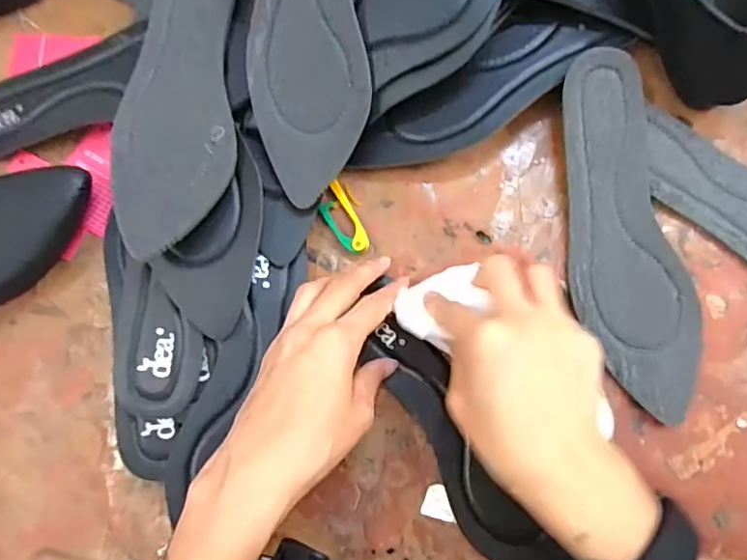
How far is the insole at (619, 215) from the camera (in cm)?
36.2
